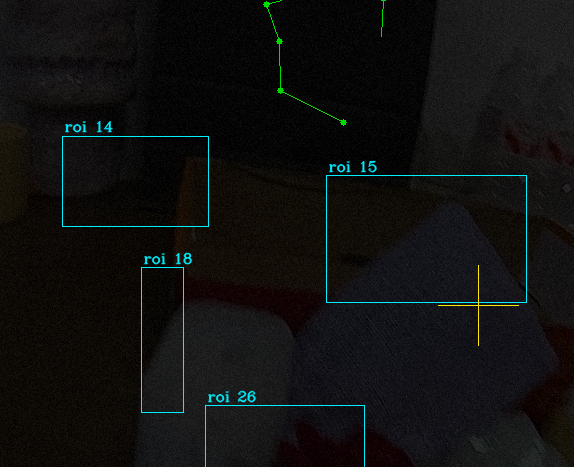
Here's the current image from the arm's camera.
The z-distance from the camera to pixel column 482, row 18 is 65 cm.
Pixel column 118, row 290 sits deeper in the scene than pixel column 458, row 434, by 13 cm.
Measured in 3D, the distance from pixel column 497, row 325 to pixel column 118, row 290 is 25 cm.
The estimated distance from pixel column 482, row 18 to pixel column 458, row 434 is 54 cm.
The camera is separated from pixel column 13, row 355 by 30 cm.
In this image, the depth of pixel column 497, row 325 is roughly 27 cm.
